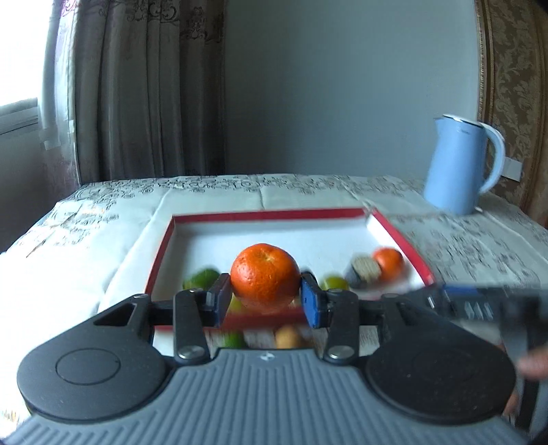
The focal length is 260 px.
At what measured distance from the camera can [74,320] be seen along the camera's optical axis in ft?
0.664

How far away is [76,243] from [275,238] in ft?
1.071

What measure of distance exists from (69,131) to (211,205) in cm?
49.7

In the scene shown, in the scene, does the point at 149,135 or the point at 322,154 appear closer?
the point at 149,135

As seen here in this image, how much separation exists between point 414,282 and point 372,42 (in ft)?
3.736

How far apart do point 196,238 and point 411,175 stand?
1.105 m

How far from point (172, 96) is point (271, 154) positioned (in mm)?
591

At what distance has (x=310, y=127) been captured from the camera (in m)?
1.164

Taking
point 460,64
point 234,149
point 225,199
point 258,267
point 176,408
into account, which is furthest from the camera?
point 234,149

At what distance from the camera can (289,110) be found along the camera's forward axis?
1154 millimetres

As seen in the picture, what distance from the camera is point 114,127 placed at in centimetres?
61.8

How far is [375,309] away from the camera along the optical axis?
3.44 inches

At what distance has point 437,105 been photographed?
886mm

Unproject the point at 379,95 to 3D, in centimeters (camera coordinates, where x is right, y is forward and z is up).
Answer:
(51.3, 100.2, 56.2)

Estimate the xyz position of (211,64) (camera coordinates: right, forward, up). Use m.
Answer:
(-0.283, 1.100, 0.768)

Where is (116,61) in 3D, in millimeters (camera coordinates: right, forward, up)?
(-440, 541, 452)

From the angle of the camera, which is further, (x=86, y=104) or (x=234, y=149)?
(x=234, y=149)

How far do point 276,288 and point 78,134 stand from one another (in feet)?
2.375

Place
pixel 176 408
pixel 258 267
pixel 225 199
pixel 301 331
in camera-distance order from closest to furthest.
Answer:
pixel 176 408, pixel 258 267, pixel 301 331, pixel 225 199

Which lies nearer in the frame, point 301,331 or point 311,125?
point 301,331

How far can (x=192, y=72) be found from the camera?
0.994 m

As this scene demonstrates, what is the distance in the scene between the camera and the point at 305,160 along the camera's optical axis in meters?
1.238

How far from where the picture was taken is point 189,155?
1.128 meters
